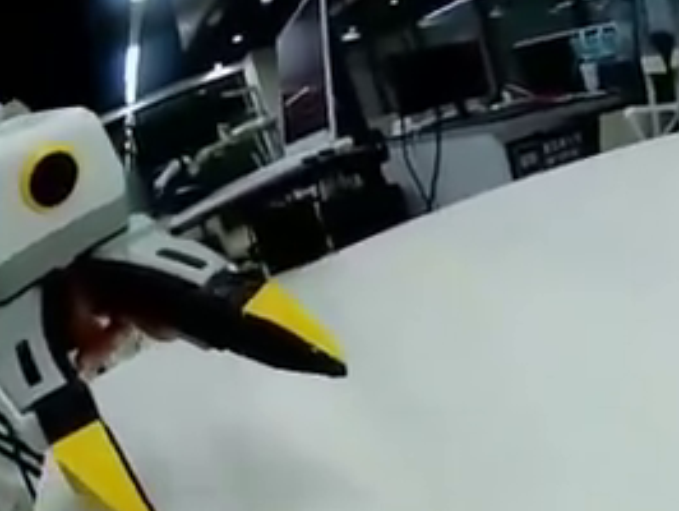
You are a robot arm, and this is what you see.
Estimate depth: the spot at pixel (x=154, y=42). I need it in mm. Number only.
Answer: 4183
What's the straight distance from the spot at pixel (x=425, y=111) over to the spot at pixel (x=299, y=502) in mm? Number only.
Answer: 2617
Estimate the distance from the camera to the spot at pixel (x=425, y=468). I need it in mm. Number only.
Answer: 202
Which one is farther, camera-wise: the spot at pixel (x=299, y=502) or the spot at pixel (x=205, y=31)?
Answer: spot at pixel (x=205, y=31)
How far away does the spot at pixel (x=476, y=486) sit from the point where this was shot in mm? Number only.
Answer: 181
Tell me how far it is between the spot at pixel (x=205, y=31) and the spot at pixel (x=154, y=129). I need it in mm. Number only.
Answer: 3595
